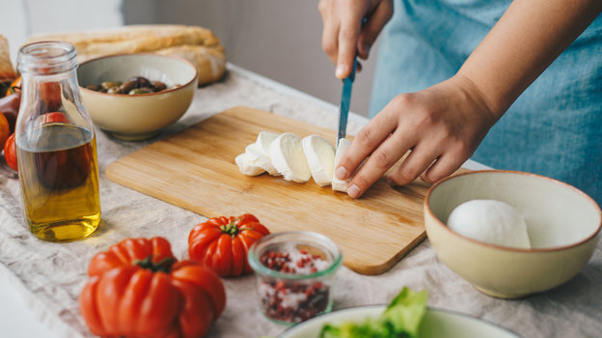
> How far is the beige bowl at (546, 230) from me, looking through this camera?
29.6 in
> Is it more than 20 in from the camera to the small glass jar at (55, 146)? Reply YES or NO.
YES
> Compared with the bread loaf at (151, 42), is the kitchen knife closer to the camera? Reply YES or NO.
YES
